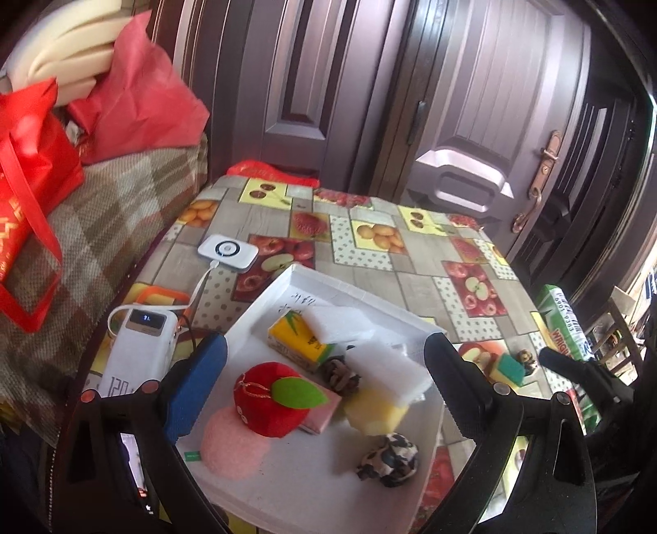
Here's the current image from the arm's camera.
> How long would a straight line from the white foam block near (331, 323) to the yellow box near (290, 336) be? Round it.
~5 cm
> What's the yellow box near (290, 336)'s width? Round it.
4 cm wide.
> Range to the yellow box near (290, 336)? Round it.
That's 28 cm.
